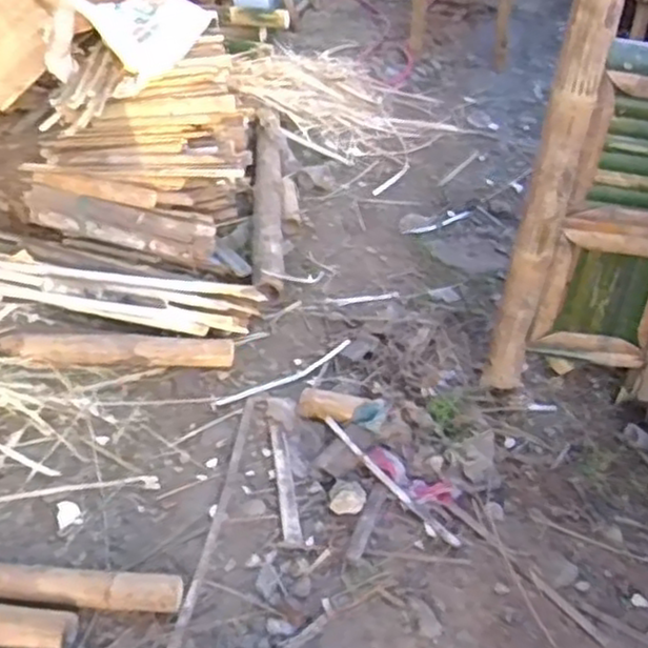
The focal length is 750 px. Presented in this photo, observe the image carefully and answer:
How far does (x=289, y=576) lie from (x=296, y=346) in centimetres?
86.4

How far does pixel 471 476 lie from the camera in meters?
1.964

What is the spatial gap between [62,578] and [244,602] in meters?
0.382

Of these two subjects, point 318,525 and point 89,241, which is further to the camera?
point 89,241

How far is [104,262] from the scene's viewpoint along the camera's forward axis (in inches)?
106.63

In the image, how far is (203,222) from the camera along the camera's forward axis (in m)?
2.670

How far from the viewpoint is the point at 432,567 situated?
5.748 feet

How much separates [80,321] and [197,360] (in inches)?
17.45

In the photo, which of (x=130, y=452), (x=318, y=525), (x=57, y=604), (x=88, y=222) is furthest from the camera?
(x=88, y=222)

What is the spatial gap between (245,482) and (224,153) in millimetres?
1316

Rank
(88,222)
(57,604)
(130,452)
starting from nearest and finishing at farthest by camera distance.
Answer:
(57,604) < (130,452) < (88,222)

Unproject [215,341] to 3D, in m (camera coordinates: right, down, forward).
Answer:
(-0.322, 0.047, 2.333)

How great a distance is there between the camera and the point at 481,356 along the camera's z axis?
7.613 ft

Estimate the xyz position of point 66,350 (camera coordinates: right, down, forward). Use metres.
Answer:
(-0.745, 0.072, 2.300)

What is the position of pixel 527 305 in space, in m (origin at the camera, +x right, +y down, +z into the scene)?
(0.554, -0.053, 1.983)

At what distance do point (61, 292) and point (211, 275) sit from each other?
18.81 inches

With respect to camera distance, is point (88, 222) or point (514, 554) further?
point (88, 222)

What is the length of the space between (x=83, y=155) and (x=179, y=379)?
91.8 cm

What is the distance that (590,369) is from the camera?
2.370 meters

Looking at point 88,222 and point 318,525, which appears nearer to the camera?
point 318,525

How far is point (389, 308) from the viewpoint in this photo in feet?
8.337

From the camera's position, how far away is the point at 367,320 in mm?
2518

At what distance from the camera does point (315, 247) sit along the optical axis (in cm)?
294.9
